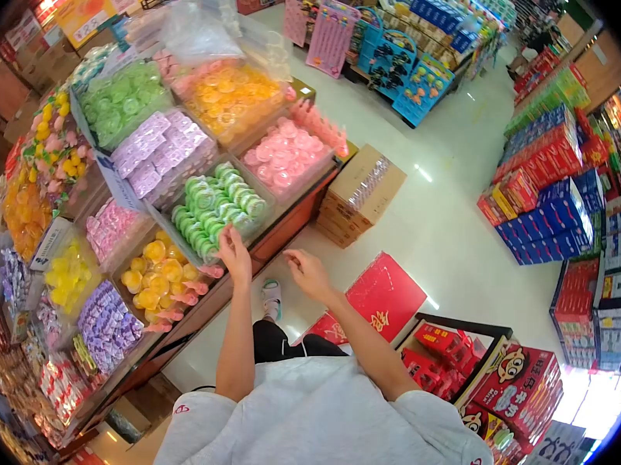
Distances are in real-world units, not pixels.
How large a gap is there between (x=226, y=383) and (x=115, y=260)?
55.9 cm

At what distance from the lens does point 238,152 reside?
75.8cm

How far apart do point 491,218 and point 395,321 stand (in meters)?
1.20

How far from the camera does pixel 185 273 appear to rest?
2.150ft

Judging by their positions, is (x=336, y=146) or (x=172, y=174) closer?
(x=172, y=174)

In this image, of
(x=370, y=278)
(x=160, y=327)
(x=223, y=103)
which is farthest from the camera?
(x=370, y=278)

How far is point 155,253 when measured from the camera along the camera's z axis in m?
0.62

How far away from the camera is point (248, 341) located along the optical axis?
44.3 centimetres

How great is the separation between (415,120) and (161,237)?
1.79 m

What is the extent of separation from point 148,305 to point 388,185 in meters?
1.01

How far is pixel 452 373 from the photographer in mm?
1229

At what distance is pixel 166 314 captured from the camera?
0.59m

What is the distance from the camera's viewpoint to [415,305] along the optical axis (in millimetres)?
1480

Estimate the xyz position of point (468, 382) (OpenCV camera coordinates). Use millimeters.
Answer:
(636, 597, 655)

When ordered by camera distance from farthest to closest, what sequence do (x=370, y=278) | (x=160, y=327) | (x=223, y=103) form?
(x=370, y=278)
(x=223, y=103)
(x=160, y=327)

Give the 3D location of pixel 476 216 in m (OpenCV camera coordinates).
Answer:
(1.384, -0.127, 1.640)

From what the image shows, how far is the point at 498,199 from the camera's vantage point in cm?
147.5

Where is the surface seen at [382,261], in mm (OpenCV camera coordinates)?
(467, 187, 1492)

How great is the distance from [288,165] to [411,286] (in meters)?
1.20

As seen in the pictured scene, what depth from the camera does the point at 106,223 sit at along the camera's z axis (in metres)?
0.58

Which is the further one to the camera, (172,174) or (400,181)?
(400,181)

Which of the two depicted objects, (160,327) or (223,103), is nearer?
(160,327)

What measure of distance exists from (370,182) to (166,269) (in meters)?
0.83
